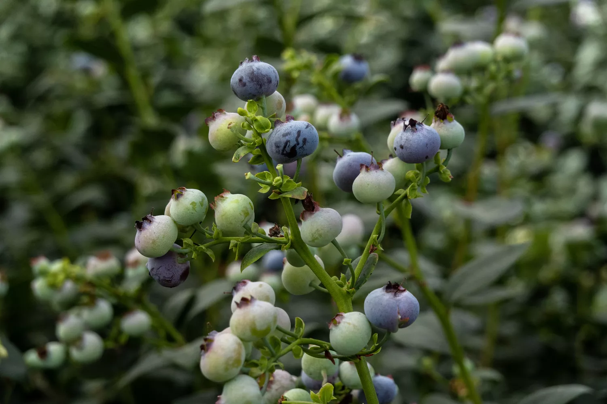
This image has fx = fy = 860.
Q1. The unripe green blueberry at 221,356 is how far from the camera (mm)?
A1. Looks like 229 millimetres.

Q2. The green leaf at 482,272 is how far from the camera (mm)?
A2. Looks like 373 millimetres.

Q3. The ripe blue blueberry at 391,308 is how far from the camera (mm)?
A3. Looks like 230 millimetres.

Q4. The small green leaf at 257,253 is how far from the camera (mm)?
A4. Looks like 240 millimetres.

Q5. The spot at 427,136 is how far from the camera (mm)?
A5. Looks like 244 millimetres.

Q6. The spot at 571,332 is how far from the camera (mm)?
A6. Looks like 485 millimetres.

